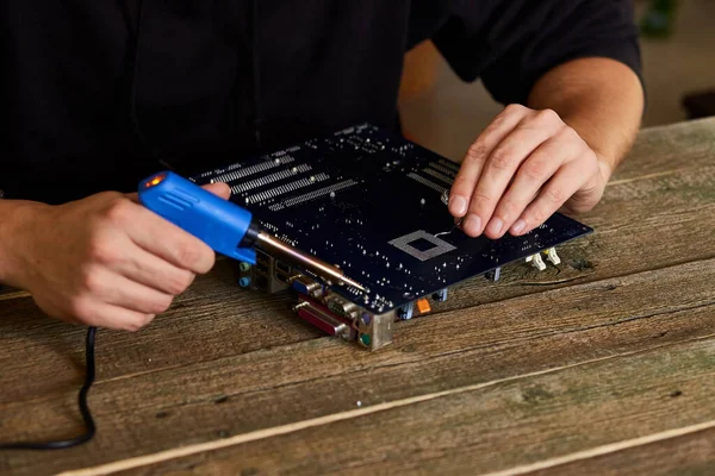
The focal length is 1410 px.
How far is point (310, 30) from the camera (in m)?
1.308
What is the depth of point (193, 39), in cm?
124.4
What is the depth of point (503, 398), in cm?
92.0
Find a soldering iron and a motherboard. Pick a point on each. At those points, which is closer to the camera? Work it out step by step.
Soldering iron: pixel (225, 224), depth ≈ 92.8 cm
Motherboard: pixel (370, 227), depth ≈ 102.2 cm
Comparison: 92.8 < 102.2
Closer to the camera: soldering iron
